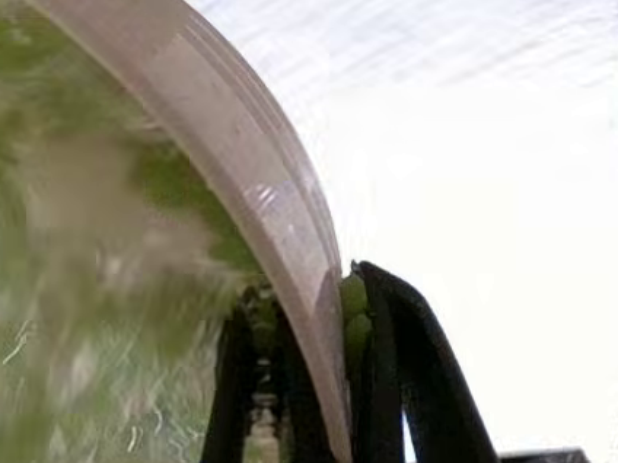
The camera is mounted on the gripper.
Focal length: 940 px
Query: Depth to the surface at 456,255, please. Tell me briefly.
Result: 0.344 meters from the camera.
Query: what is the distance from camera to the surface at 439,124 minus the distance to the surface at 177,344
Tell me briefly.
Result: By about 0.161 meters.
Query: Using depth, how far is the surface at 445,264 from the surface at 529,404? Tell me briefly.
Result: ~0.068 meters
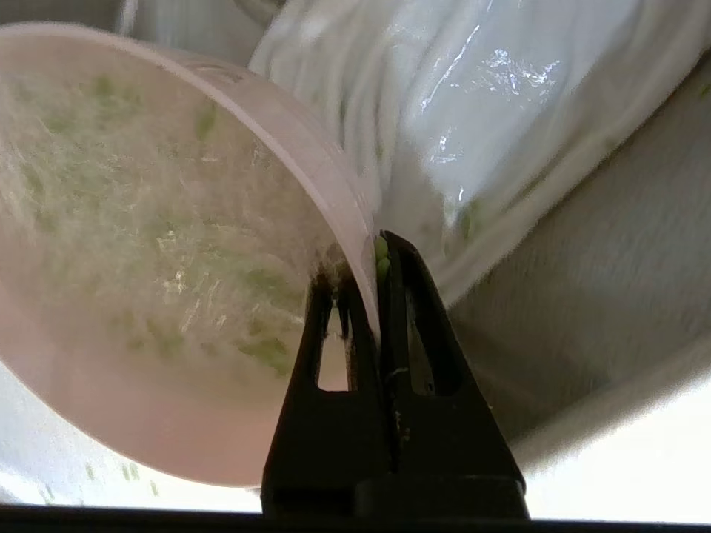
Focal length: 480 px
Query: Depth to the surface at 663,373, please. Tell me briefly.
Result: 0.189 meters from the camera.
Query: what is the distance from camera to the surface at 514,121 minus the distance to the surface at 691,480
Tell me briefly.
Result: By about 0.140 meters.
Query: Using depth, how far is the surface at 452,266 from the surface at 393,211? Tell me briefly.
Result: ~0.069 meters
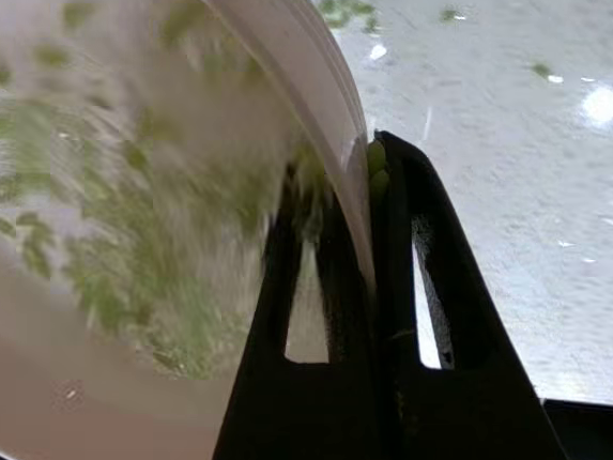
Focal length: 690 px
Query: Depth to the surface at 3,398, please. Tell me briefly.
Result: 0.177 meters from the camera.
Query: Using depth, how far is the surface at 517,163 from the surface at 522,135? Tell me briefly.
Result: ~0.016 meters
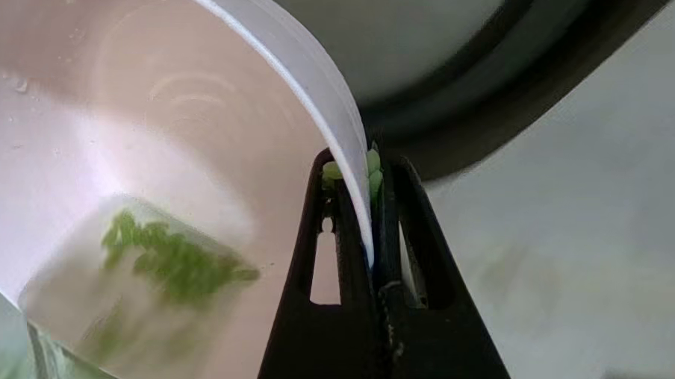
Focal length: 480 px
Query: Depth to the surface at 60,46, please. Tell me briefly.
Result: 0.148 meters from the camera.
Query: Using depth, how far is the surface at 455,66 from the surface at 656,307? Tell me briefly.
Result: ~0.454 meters
